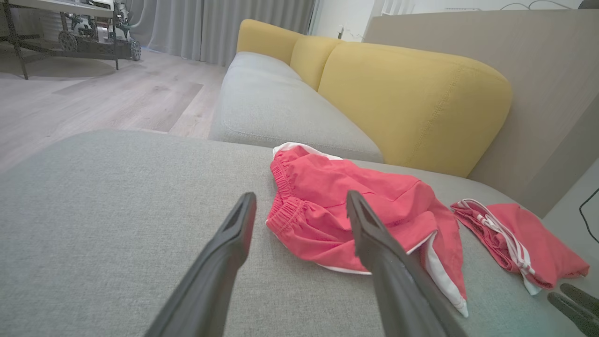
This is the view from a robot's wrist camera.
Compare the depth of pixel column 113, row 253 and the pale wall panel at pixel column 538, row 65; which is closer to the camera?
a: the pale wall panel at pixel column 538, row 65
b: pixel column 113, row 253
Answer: b
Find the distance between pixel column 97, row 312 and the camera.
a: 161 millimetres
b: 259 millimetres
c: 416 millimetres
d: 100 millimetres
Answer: a
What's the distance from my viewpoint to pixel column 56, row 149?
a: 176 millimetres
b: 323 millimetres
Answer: b
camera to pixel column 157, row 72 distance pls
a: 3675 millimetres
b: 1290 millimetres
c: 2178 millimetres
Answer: c
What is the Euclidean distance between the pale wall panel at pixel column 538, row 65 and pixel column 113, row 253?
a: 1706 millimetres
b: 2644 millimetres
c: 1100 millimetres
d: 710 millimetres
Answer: c
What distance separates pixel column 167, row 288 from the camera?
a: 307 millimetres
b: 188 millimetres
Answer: b
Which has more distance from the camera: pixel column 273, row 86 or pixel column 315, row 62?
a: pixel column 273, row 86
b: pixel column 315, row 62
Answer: b
